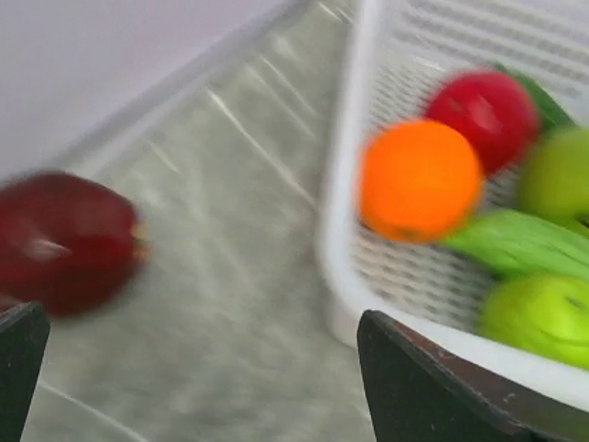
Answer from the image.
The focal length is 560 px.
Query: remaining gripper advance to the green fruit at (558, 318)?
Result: 7.8 cm.
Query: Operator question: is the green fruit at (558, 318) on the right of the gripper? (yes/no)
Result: Yes.
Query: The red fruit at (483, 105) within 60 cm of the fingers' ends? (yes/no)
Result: Yes.
